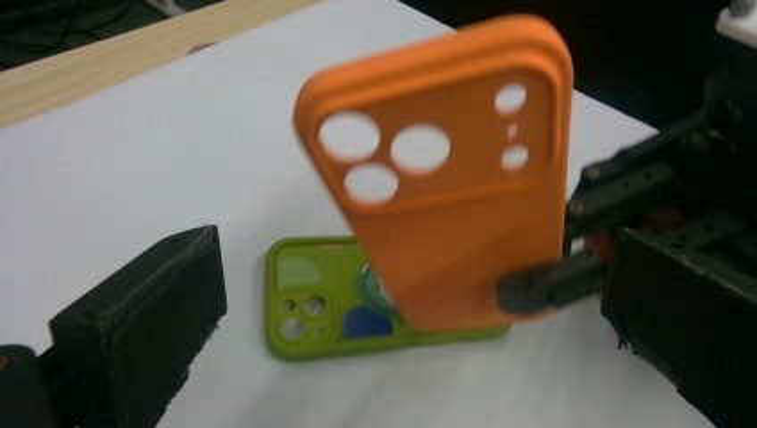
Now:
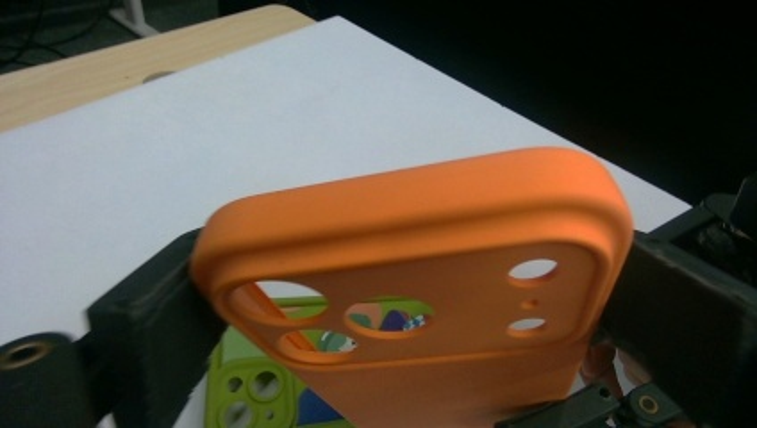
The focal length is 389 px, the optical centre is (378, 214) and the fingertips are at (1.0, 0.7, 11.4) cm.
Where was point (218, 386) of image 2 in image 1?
[276, 306]
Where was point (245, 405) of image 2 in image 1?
[299, 321]
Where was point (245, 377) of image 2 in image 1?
[297, 299]
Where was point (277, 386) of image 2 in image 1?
[325, 308]
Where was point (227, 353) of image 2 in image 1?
[281, 279]
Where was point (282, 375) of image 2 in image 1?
[329, 298]
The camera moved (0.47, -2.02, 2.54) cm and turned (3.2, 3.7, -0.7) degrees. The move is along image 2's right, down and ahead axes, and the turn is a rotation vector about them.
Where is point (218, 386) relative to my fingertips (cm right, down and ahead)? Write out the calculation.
In image 1: (276, 306)
Lens distortion: small
Corrected for the turn = (276, 306) rotated by (-3.2, -3.7, 0.7) degrees = (246, 330)
Shift in y = 330 - 386 = -56 px
Pixels from centre = 330 - 214 = 116 px
Depth = (focal length × move down - pixels from centre × move ahead) / shift = (389 × (-2.02) - 116 × 2.54) / (-56) = (-785.78 - 294.64) / (-56) = -1080.42 / (-56) = 19.3 cm
Right of the camera = (x - centre x) × depth / focal length = (218 - 378) × 19.3 / 389 = -7.9 cm
Down from the camera = (y - centre y) × depth / focal length = (386 - 214) × 19.3 / 389 = 8.5 cm
From the fingertips = (right, down, depth) - fingertips = (-7.9, 8.5, 19.3) - (1.0, 0.7, 11.4) = (-8.9, 7.8, 7.9) cm
Between the fingers? no
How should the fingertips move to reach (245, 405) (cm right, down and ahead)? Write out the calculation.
In image 1: (299, 321)
Lens distortion: small
Corrected for the turn = (299, 321) rotated by (-3.2, -3.7, 0.7) degrees = (269, 345)
Shift in y = 345 - 405 = -60 px
Pixels from centre = 345 - 214 = 131 px
Depth = (focal length × move down - pixels from centre × move ahead) / shift = (389 × (-2.02) - 131 × 2.54) / (-60) = (-785.78 - 332.74) / (-60) = -1118.52 / (-60) = 18.6 cm
Right of the camera ≈ -6.5 cm
Down from the camera ≈ 9.3 cm
From the fingertips = (right, down, depth) - fingertips = (-6.5, 9.3, 18.6) - (1.0, 0.7, 11.4) = (-7.5, 8.6, 7.2) cm
Between the fingers? no
